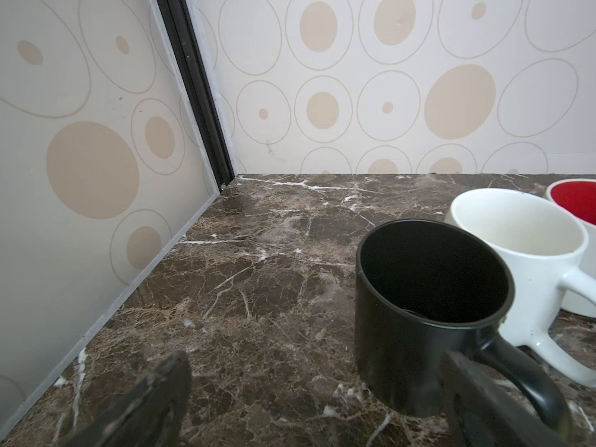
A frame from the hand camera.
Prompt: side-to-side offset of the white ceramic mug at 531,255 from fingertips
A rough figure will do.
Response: That's 13 cm right.

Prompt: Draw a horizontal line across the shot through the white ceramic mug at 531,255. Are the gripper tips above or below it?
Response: In the shot, the gripper tips are below the white ceramic mug at 531,255.

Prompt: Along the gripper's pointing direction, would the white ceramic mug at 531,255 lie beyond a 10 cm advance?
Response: no

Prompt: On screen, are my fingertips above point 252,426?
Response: Yes.

